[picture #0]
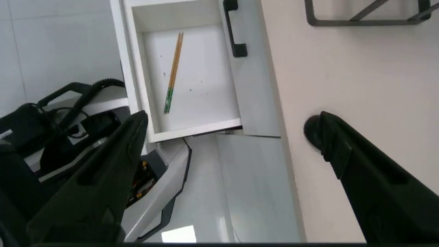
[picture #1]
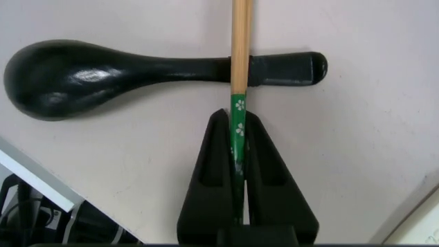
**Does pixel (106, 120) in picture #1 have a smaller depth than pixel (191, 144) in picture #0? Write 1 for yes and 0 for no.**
1

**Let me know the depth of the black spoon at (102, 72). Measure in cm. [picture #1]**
9.9 cm.

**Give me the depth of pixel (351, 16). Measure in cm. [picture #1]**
13.8 cm.

